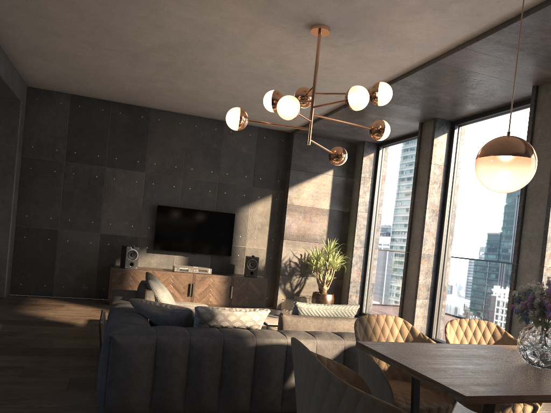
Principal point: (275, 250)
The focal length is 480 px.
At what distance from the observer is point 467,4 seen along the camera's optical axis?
3.46 meters

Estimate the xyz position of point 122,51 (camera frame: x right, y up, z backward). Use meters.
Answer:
(-1.65, 2.14, -5.12)

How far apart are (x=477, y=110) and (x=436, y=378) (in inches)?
194

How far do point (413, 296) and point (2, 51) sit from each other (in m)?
5.86

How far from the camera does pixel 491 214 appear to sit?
5594 millimetres

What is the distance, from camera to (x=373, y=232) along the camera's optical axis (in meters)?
8.14

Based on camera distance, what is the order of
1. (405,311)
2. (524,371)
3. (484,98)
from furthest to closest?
1. (405,311)
2. (484,98)
3. (524,371)

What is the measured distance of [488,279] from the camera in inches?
218

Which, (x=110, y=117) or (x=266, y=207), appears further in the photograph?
(x=266, y=207)

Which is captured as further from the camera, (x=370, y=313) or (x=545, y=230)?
(x=370, y=313)

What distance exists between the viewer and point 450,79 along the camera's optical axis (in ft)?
15.9

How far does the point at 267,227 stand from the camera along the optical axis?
8.17 meters

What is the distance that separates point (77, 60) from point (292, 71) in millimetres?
2540

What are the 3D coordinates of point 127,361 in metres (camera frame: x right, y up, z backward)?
(-0.86, -0.65, -2.77)

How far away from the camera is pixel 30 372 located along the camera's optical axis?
3.67 meters

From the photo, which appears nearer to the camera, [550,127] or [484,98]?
[550,127]

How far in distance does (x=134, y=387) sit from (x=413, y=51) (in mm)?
3721

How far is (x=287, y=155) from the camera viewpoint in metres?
8.20

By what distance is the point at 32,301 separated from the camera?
6.65 metres

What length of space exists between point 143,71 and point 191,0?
2.12 m

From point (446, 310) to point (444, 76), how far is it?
2.95m

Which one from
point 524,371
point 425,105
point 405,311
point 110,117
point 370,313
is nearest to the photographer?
point 524,371

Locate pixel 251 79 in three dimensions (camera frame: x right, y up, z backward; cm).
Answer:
(-29, 201, -562)
